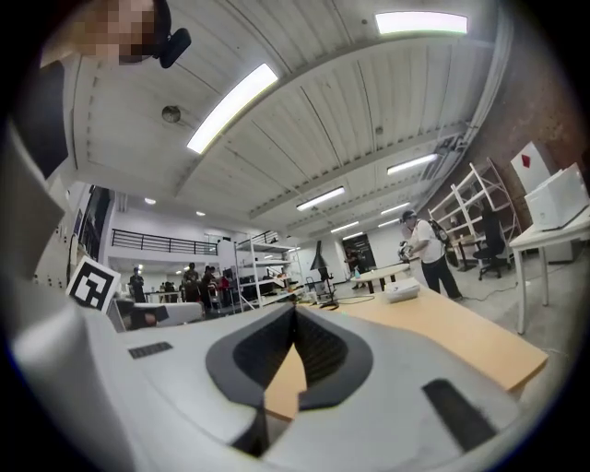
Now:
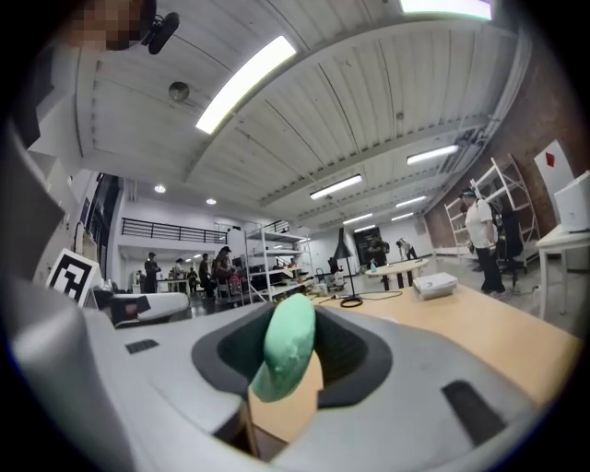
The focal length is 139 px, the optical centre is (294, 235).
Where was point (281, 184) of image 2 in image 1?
[269, 197]
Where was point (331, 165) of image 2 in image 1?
[315, 178]
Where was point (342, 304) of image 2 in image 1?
[321, 308]
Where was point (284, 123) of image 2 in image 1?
[269, 142]
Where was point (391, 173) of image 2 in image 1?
[373, 183]
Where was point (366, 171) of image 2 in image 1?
[349, 182]
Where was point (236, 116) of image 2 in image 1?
[224, 137]
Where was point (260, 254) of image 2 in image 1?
[250, 265]
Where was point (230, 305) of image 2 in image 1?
[221, 315]
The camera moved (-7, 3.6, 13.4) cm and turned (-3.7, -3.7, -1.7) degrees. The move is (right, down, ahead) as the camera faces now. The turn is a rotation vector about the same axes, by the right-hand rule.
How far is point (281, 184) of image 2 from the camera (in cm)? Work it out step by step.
In image 1: (269, 197)
Lens distortion: small
Without the rotation = (269, 197) rotated by (3.7, 3.7, 1.7) degrees = (279, 187)
Shift in y = 187 - 184 = 3 px, too small to triangulate
Depth by eye ≈ 320.3 cm
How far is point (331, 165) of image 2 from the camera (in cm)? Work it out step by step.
In image 1: (315, 178)
Lens distortion: small
Without the rotation = (315, 178) rotated by (3.7, 3.7, 1.7) degrees = (327, 167)
Shift in x = 327 - 331 = -4 px, too small to triangulate
Depth by eye ≈ 268.4 cm
